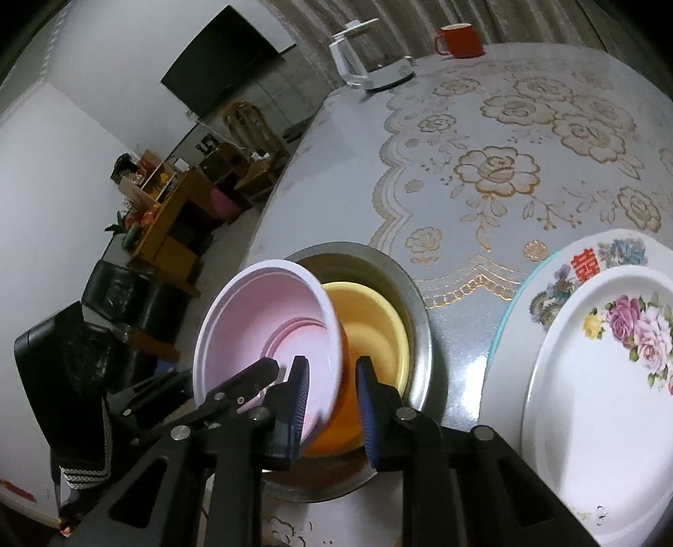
<question>Which is farther out, the spot at column 411, row 178 or the wooden cabinet located at column 168, row 223? Return JSON.</question>
<answer>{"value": "wooden cabinet located at column 168, row 223"}</answer>
<question>Say whether the spot at column 155, row 191 sits closer to the lens than the spot at column 499, row 288 does. Return JSON.</question>
<answer>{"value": false}</answer>
<question>Please compute the straight-line distance between the spot at column 267, row 316 and the wooden cabinet located at column 168, row 223. I need it in millimetres. Return JSON.</question>
<answer>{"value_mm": 2642}</answer>
<question>From where this photo was taken, how far away is the spot at column 121, row 301 in millimetres? Return JSON.</question>
<answer>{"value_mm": 1924}</answer>
<question>For this image, determine the depth of the spot at column 267, row 316. I need it in millimetres. Return JSON.</question>
<answer>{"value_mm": 171}</answer>
<question>Who's closer to the camera, the spot at column 353, row 169 or the spot at column 240, row 163? Return JSON.</question>
<answer>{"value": "spot at column 353, row 169"}</answer>
